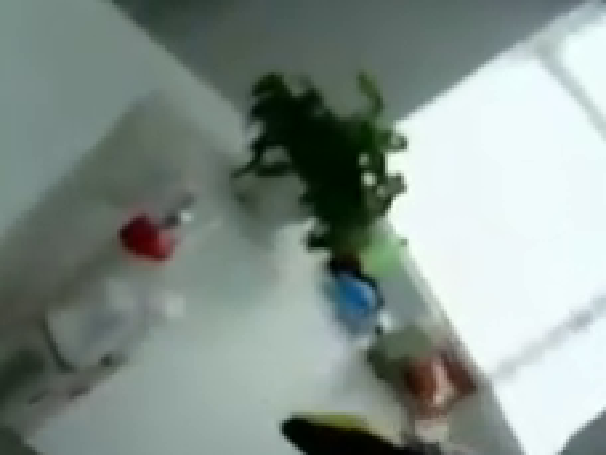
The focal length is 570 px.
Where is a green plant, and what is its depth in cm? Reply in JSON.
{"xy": [338, 152], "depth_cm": 97.9}
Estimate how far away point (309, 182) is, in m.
0.981
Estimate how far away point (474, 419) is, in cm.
220.8
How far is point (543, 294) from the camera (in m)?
2.193
